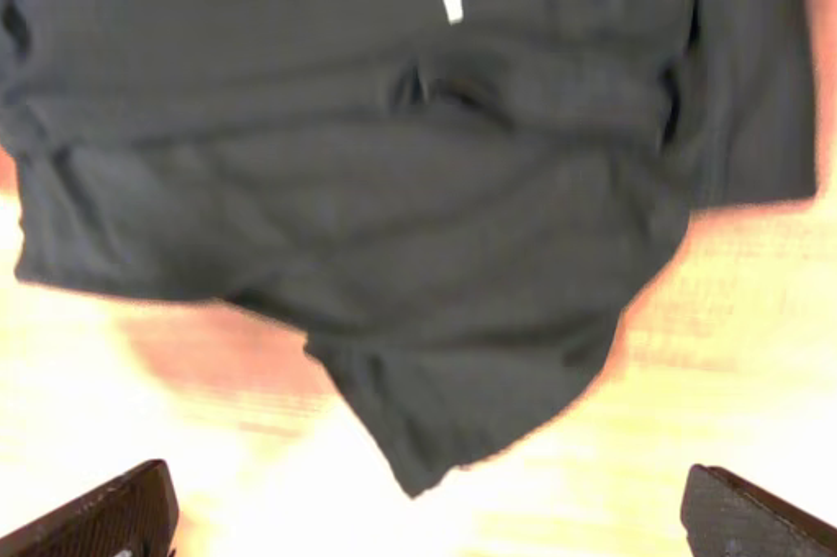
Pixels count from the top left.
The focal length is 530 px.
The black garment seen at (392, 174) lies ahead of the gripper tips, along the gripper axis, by twenty-nine centimetres.
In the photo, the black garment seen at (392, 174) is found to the left of the gripper.
